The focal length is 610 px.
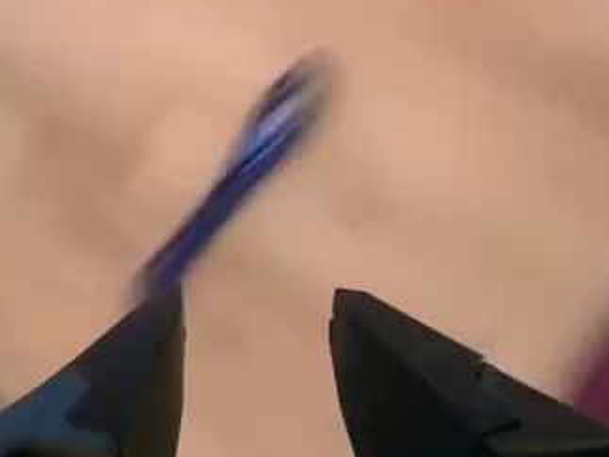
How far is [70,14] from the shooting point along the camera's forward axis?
1.039 ft

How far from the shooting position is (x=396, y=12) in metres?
0.260

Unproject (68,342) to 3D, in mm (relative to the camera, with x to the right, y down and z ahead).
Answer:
(-138, 67, 345)

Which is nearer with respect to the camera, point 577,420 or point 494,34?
point 577,420

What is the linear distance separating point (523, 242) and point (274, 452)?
0.153 meters

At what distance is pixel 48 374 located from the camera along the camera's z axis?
1.160 feet

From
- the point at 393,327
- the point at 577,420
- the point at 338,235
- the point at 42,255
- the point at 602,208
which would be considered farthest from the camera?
the point at 42,255

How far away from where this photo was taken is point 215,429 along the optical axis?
0.316 metres

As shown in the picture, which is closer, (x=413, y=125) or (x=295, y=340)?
(x=413, y=125)

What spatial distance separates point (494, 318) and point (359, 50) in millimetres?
125

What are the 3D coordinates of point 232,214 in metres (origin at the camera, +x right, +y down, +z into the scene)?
(-0.036, -0.007, 0.298)

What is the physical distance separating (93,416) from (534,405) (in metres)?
0.046

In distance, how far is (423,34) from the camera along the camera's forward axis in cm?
25.8

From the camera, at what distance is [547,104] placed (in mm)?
246

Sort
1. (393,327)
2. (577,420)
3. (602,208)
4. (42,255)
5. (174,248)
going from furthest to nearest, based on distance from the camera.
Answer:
1. (42,255)
2. (174,248)
3. (602,208)
4. (393,327)
5. (577,420)

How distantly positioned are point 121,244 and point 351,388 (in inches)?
9.86

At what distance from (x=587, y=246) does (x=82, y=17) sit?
0.265 metres

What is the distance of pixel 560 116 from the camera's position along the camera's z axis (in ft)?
0.804

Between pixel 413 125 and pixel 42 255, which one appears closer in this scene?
pixel 413 125

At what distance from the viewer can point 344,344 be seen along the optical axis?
0.327ft

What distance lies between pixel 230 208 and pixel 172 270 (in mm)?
48

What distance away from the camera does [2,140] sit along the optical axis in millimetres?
345

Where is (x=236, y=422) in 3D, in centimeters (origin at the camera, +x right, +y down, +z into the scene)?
(-3.5, 9.8, 31.1)
